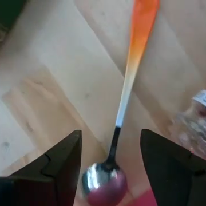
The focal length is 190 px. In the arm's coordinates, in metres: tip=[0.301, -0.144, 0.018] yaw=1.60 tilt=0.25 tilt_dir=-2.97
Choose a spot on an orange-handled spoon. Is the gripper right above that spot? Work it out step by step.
Orange-handled spoon: at (130, 75)
Going straight down, the gripper lands at: (109, 125)
Gap right in the image ≈ 0.014 m
Gap up in the image ≈ 0.038 m
Image right, in the arm's axes = (cos(yaw), sin(yaw)) = (cos(1.60), sin(1.60)) = (-0.029, 1.000)
Image up, in the arm's axes = (-sin(yaw), cos(yaw)) = (-1.000, -0.029)
Move = gap right × image right + gap up × image up = 0.014 × (-0.029, 1.000) + 0.038 × (-1.000, -0.029) = (-0.038, 0.013) m
Goal = tip + move = (0.301, -0.144) + (-0.038, 0.013) = (0.263, -0.131) m
Length of the move = √((-0.038)² + 0.013²) = 0.040 m
Lined up (within 0.02 m)? 0.040 ≥ 0.02, so no
